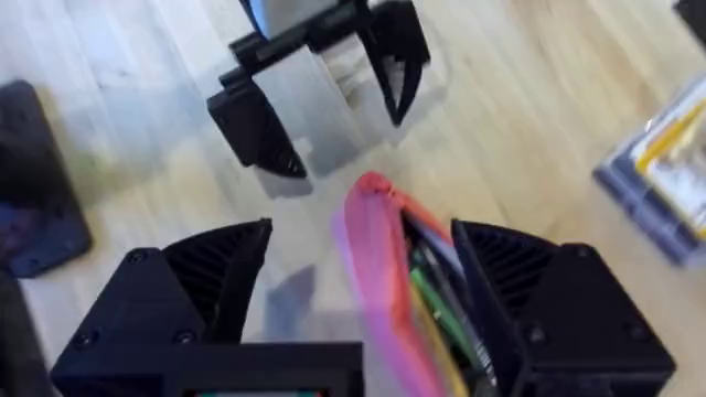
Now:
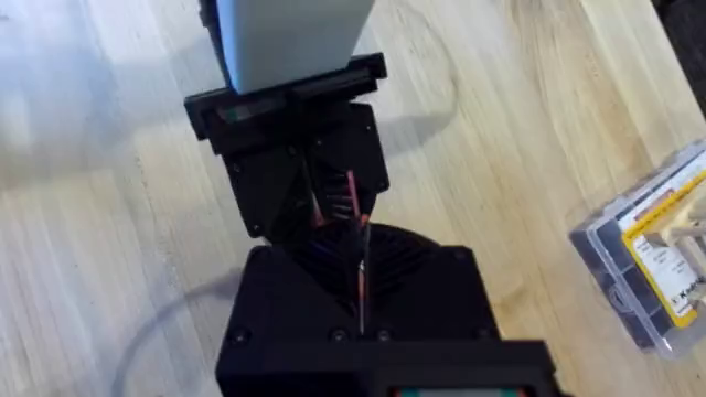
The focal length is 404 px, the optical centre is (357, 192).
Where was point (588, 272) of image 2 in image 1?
[616, 203]
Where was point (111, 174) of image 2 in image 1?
[211, 174]
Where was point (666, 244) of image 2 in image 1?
[678, 163]
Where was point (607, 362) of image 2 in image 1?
[645, 278]
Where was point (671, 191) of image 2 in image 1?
[675, 118]
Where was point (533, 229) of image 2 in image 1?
[557, 172]
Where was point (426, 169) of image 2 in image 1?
[455, 135]
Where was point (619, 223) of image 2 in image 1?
[633, 152]
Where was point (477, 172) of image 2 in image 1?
[499, 131]
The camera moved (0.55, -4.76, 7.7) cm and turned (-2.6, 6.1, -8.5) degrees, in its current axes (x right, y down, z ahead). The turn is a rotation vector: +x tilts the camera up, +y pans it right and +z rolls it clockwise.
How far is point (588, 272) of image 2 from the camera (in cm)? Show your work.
In image 1: (616, 203)
Lens distortion: small
Without the rotation = (616, 203) rotated by (2.6, -6.1, 8.5) degrees = (556, 217)
Shift in y = 217 − 272 = -55 px
Pixels from centre = 217 − 192 = 25 px
Depth = (focal length × move down − pixels from centre × move ahead) ÷ shift = (404 × (-4.76) − 25 × 7.7) ÷ (-55) = (-1923.04 − 192.5) ÷ (-55) = -2115.54 ÷ (-55) = 38.5 cm
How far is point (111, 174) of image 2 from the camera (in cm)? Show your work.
In image 1: (211, 174)
Lens distortion: small
Without the rotation = (211, 174) rotated by (2.6, -6.1, 8.5) degrees = (166, 129)
Shift in x = 166 − 111 = 55 px
Pixels from centre = 166 − 357 = -191 px
Depth = (focal length × move right − pixels from centre × move ahead) ÷ shift = (404 × 0.55 − (-191) × 7.7) ÷ 55 = (222.2 − (-1470.7)) ÷ 55 = 1692.9 ÷ 55 = 30.8 cm
